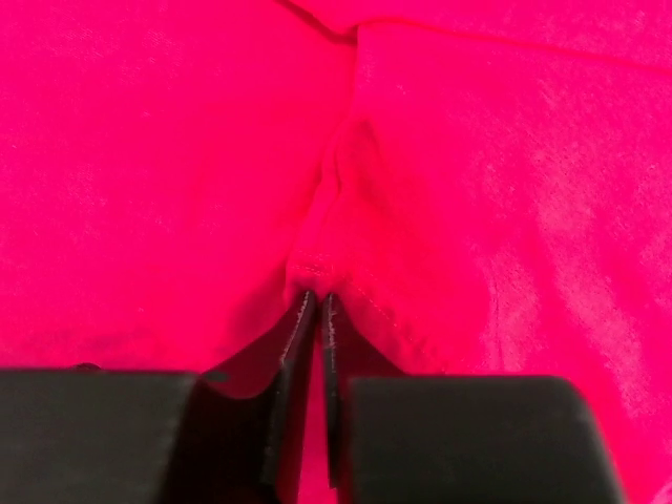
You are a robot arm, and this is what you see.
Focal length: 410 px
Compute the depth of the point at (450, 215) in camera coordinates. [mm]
135
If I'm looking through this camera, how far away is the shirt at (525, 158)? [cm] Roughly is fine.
13
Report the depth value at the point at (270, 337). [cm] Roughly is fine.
10
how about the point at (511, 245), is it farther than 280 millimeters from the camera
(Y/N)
N
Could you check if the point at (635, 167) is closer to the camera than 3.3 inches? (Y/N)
N
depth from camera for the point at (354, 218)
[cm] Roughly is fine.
14
